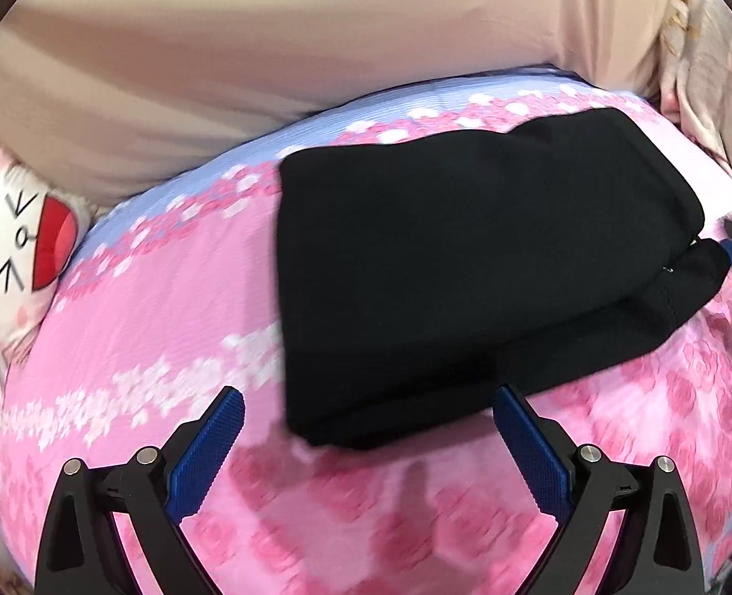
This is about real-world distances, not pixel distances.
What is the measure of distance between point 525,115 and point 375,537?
1.503 feet

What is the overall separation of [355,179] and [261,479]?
0.615 ft

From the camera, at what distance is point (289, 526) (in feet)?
0.41

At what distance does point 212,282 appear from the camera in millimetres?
247

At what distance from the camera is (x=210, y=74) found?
28.4 cm

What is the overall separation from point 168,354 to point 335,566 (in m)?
0.20

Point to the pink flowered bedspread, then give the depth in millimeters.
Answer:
(131, 327), 242 millimeters

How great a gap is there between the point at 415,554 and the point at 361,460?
57 millimetres

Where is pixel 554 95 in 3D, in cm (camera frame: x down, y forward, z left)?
(-32.3, 34.8, -29.8)

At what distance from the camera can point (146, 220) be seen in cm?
38.1

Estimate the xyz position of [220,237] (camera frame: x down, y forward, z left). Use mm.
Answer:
(-62, 288, 147)

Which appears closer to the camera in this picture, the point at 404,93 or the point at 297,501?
the point at 297,501

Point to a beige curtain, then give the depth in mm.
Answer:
(216, 54), 256 mm

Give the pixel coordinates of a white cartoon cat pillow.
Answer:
(10,246)

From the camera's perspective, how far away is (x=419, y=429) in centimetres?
14.2

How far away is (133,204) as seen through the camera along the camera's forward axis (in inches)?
17.12

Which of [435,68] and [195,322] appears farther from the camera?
[435,68]

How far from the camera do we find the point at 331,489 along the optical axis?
13.5 centimetres

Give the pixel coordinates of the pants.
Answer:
(468,266)

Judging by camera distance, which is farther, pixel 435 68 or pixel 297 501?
pixel 435 68

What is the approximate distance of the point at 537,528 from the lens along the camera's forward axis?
0.10 m
